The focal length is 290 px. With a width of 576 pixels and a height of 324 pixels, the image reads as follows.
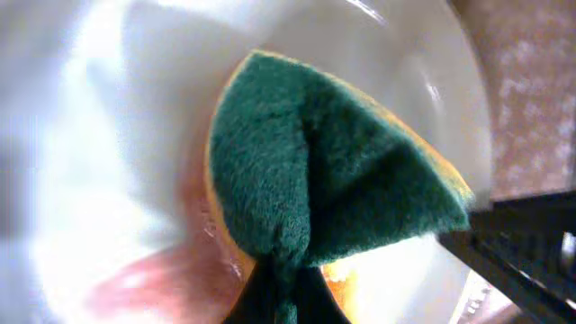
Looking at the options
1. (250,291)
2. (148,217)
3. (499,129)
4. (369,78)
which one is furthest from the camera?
(499,129)

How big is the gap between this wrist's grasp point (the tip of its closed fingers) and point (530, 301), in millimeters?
99

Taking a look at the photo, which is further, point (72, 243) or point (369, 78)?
point (369, 78)

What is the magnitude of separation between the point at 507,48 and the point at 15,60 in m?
0.22

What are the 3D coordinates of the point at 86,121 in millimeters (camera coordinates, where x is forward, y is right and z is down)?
(77, -54, -11)

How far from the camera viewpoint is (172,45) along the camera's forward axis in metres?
0.09

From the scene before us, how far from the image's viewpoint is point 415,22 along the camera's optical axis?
0.13 metres

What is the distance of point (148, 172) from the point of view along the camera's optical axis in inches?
3.40

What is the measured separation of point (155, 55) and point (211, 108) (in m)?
0.02

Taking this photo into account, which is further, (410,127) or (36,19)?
(410,127)

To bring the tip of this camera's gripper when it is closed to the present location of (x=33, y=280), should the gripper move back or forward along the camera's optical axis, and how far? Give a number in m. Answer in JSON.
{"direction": "back", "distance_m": 0.019}

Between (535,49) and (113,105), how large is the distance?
0.23 metres

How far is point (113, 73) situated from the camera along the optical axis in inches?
3.11

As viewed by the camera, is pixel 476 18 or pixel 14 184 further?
pixel 476 18

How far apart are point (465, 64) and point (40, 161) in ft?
0.59

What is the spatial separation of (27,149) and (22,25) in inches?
1.16

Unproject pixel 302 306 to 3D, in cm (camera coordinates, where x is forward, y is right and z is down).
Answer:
(6.0, 0.3, 3.0)

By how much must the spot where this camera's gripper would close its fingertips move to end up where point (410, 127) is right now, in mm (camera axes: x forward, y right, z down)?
(42, 58, -50)

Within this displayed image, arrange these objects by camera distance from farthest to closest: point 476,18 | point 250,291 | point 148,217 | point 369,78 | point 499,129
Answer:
point 499,129
point 476,18
point 369,78
point 148,217
point 250,291

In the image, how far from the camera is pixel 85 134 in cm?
7.8

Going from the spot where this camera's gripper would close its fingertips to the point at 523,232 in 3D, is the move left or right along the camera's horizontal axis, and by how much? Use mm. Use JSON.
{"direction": "right", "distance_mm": 96}

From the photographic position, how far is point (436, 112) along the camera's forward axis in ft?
0.48

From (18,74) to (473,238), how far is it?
174 millimetres

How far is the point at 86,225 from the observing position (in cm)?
8.1

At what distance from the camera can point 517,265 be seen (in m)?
0.14

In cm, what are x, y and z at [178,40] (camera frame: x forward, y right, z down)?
(8.6, -3.3, -3.6)

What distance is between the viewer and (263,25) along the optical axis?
0.318 ft
